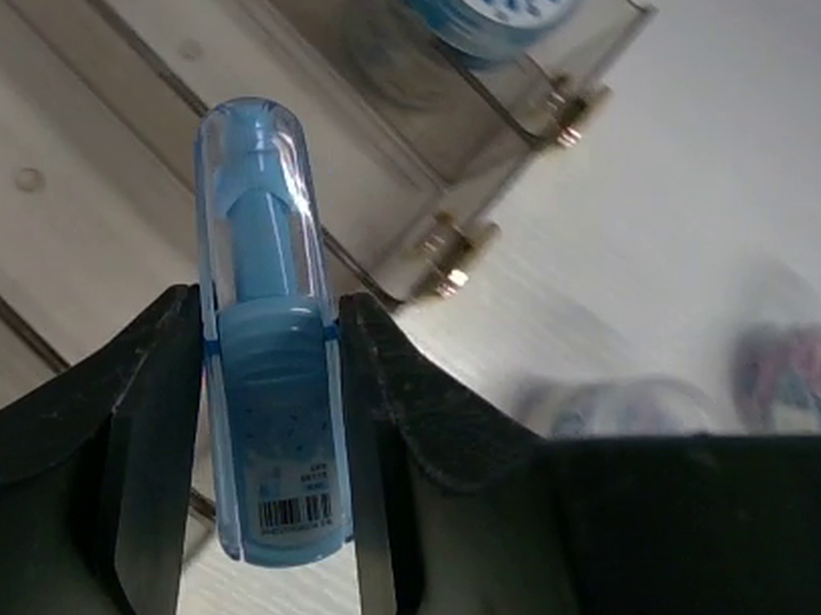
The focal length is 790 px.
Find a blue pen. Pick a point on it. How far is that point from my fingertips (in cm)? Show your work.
Where the fingertips would meet: pixel (271, 305), depth ≈ 14.9 cm
Blue pen: pixel (267, 303), depth ≈ 13.3 cm
Forward = object depth - fingertip depth = 13.3 - 14.9 = -1.6 cm
Right of the fingertips ≈ 0.0 cm
Down from the fingertips ≈ -0.2 cm
Total distance = √(forward² + right² + down²) = √((-1.6)² + 0.0² + (-0.2)²) = 1.6 cm
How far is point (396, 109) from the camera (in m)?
0.308
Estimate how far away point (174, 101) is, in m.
0.254
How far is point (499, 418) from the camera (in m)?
0.084
